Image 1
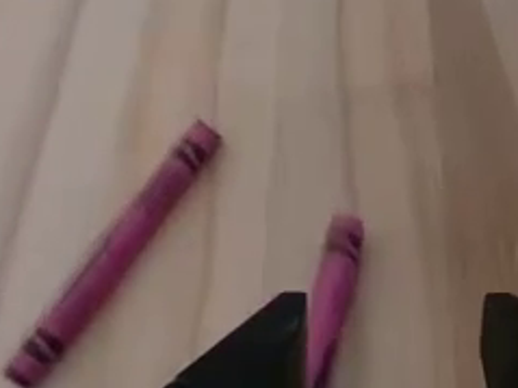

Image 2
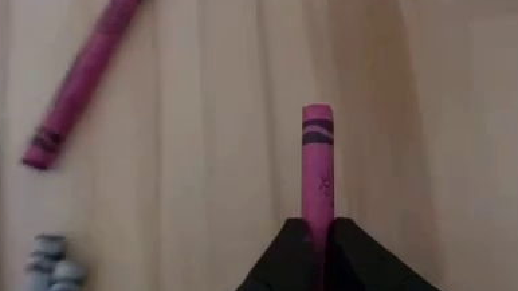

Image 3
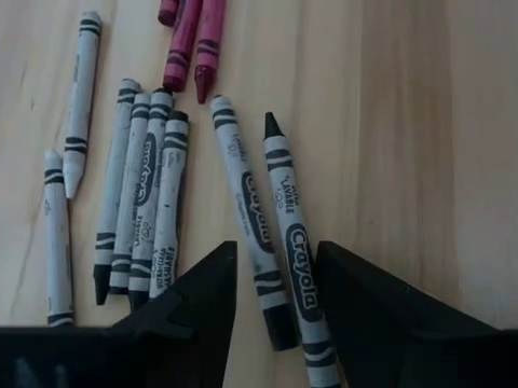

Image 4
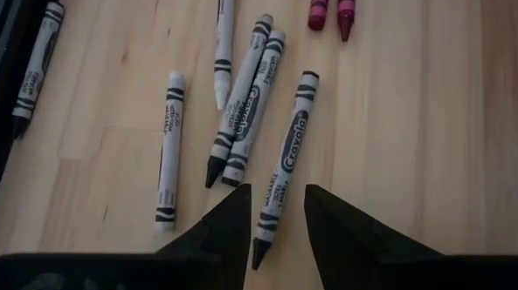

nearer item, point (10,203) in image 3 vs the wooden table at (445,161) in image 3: The wooden table at (445,161) in image 3
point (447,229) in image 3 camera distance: 0.101 metres
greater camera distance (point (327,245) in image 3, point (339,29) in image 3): Point (339,29) in image 3
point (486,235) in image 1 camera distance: 0.165 metres
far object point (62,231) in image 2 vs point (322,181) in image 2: Point (62,231) in image 2
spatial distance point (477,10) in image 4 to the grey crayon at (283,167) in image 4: 0.113 metres
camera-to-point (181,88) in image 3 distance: 0.141 metres
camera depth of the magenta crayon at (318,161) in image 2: 0.103 metres
